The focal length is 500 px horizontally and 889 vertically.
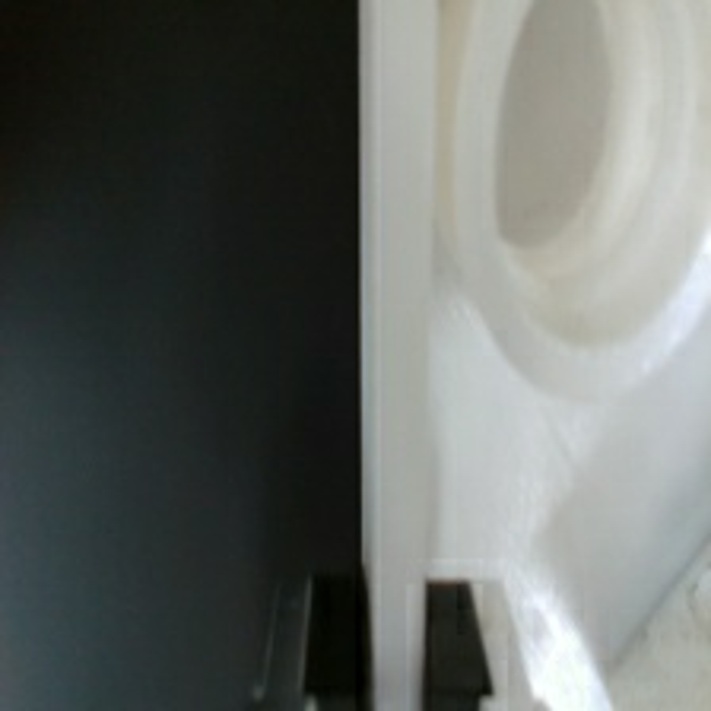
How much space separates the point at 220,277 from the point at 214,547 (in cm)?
3.1

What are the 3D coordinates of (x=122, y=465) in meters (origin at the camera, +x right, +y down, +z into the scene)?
(-0.045, 0.012, 0.095)

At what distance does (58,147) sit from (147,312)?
0.021 m

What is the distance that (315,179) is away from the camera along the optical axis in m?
0.088

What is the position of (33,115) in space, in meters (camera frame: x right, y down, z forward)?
(-0.055, -0.022, 0.084)

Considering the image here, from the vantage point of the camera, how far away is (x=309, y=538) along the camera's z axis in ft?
0.328

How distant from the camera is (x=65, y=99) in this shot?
3.30 inches

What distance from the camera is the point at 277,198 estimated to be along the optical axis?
0.088 m

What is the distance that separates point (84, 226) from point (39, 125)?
0.037 feet

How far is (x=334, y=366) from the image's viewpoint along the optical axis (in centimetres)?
9.4

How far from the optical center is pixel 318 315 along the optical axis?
9.1 centimetres

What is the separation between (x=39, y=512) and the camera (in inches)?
3.78

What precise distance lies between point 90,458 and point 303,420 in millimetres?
40

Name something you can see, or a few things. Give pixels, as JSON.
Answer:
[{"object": "round corner socket", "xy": [588, 176]}]

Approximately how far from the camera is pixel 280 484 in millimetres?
97
